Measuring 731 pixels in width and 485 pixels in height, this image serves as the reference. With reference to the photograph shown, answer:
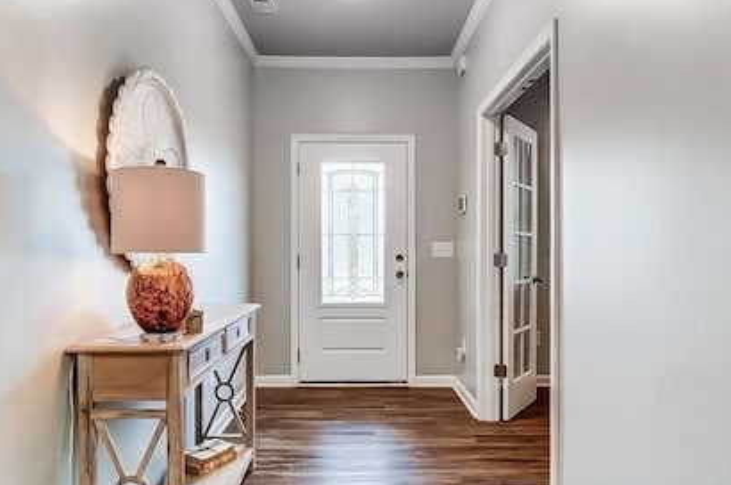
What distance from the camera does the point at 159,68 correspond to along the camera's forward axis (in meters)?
2.37

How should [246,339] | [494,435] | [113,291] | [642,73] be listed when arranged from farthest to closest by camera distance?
[494,435] → [246,339] → [113,291] → [642,73]

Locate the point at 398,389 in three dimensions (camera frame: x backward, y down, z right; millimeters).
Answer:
(-4329, 1168, 262)

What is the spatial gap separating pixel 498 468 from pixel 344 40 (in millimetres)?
3023

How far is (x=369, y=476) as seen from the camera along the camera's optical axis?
8.63ft

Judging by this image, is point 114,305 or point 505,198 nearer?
point 114,305

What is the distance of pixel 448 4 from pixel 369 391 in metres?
2.81

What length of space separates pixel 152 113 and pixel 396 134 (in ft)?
8.36

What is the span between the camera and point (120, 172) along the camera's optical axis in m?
1.63

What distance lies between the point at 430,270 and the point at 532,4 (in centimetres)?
235

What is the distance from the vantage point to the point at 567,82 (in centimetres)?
208

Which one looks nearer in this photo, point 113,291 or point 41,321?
point 41,321

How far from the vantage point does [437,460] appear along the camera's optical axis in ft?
9.33

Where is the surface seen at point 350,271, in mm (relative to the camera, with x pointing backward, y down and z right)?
(-4453, 243, -122)

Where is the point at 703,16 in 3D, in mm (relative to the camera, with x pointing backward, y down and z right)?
(-1256, -509, 764)

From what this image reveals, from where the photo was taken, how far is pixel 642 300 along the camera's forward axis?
1512 millimetres

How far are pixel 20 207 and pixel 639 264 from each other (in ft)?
5.35

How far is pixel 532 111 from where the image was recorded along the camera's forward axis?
4.53 m

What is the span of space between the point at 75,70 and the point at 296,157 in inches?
111

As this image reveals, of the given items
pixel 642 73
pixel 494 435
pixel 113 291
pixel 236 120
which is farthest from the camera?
pixel 236 120

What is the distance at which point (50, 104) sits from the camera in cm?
151

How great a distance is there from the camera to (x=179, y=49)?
2.63 meters

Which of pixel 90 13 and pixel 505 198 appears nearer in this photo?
pixel 90 13
